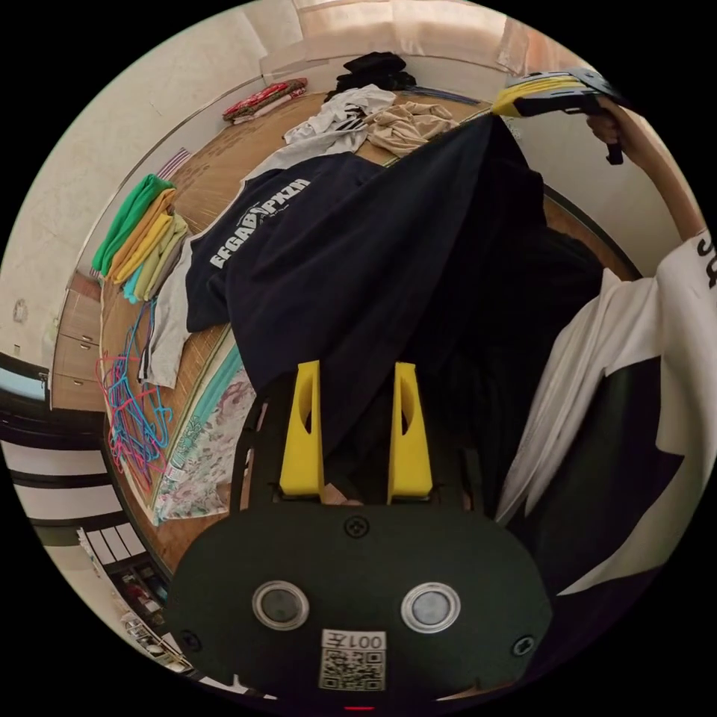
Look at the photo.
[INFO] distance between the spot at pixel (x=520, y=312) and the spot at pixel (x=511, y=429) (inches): 4
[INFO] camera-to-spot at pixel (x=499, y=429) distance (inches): 5
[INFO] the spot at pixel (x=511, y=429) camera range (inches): 5
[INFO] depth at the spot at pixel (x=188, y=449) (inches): 13
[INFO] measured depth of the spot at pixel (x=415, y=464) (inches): 3
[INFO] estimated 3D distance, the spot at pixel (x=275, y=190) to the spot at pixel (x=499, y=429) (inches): 24
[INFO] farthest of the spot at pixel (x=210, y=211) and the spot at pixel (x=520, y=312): spot at pixel (x=210, y=211)
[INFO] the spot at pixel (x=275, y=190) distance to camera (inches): 15
